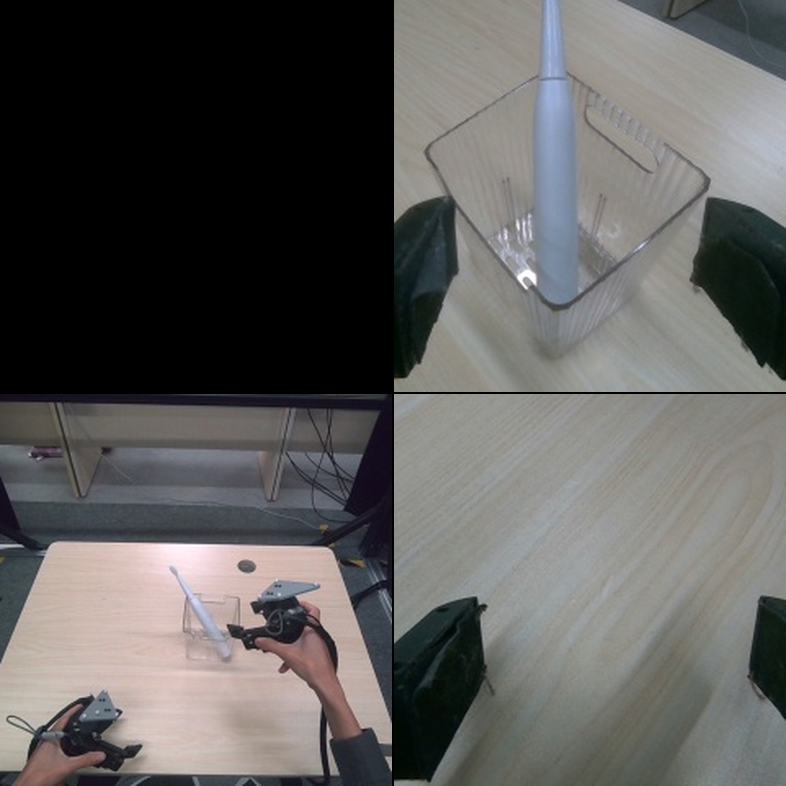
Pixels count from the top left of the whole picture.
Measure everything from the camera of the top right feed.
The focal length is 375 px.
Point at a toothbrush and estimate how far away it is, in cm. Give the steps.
Location: (554, 186)
Edge pixels: (534, 146), (575, 145)
Apparent size = √((575 - 534)² + (146 - 145)²) = 41 px
True size ≈ 2.2 cm
Depth = focal length × true size / apparent size = 375 × 2.2 / 41 = 20.1 cm
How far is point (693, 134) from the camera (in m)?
0.343
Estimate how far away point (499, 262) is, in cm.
17.4
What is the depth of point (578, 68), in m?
0.403
